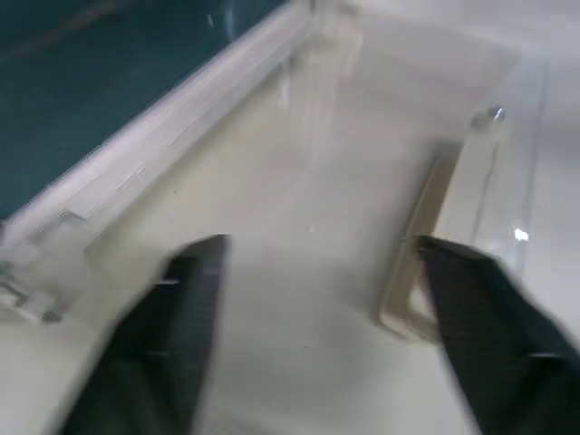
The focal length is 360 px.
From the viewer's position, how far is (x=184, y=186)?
18.1 centimetres

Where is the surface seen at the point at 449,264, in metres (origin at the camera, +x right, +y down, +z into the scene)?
(0.039, 0.011, 0.086)

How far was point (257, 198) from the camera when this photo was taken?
0.181 metres

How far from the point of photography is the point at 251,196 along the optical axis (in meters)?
0.182

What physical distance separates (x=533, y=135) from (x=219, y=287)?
0.231m

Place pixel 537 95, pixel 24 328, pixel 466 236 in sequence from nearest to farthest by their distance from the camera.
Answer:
1. pixel 24 328
2. pixel 466 236
3. pixel 537 95

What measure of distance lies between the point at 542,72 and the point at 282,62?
209 millimetres

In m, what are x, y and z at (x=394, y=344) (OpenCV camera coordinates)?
(0.041, 0.049, 0.138)

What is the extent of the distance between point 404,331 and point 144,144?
0.445 feet

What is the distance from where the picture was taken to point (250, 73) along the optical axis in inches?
8.30

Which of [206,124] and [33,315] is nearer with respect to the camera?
[33,315]

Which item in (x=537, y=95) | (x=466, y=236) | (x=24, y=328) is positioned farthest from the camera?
(x=537, y=95)

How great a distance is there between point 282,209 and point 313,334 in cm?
6.5

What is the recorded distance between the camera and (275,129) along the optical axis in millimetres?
214

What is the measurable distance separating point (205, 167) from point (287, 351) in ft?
0.353

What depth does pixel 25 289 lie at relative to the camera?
0.437ft

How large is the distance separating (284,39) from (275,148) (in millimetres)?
79

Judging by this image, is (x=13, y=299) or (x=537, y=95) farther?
(x=537, y=95)

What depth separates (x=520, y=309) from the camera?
67 mm

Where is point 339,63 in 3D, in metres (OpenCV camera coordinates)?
(0.036, -0.115, 0.263)

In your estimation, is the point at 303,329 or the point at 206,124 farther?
the point at 206,124

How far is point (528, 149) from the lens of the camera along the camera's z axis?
216mm

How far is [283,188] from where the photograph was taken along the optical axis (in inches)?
7.35
